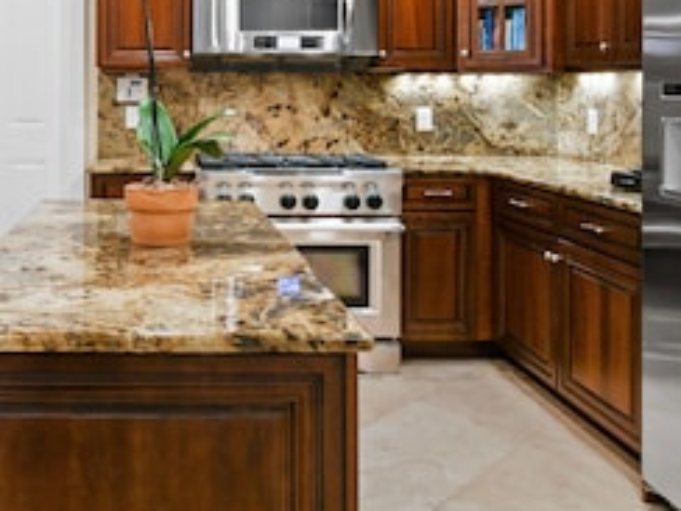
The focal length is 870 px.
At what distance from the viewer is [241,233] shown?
2223 millimetres

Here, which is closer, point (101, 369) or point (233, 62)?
point (101, 369)

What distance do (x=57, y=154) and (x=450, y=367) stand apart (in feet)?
7.28

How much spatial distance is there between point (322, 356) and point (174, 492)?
31 centimetres

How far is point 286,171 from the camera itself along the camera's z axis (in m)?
4.00

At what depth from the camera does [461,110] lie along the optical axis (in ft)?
15.9

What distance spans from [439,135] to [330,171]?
3.29 feet

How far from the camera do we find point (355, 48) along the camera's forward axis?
4224mm

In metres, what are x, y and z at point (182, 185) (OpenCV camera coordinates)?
(-0.36, -0.16, 1.94)

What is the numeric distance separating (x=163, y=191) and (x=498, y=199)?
99.8 inches

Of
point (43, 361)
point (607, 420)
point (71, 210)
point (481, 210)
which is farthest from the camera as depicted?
point (481, 210)

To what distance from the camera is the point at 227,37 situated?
160 inches

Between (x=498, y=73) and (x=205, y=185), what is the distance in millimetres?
1574

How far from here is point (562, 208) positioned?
11.9 ft

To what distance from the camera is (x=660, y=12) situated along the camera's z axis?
265cm

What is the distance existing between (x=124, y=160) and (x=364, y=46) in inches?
51.7

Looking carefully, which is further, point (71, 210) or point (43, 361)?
point (71, 210)

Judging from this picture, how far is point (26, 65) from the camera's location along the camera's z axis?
4.32m

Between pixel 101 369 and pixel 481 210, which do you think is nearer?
pixel 101 369

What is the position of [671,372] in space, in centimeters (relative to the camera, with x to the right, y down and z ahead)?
(87, 30, 275)

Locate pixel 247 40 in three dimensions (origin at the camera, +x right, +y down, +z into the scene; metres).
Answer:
(-0.44, -1.03, 4.07)

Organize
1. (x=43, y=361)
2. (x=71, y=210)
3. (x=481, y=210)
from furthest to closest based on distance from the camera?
(x=481, y=210) → (x=71, y=210) → (x=43, y=361)

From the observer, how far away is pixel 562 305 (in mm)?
3716
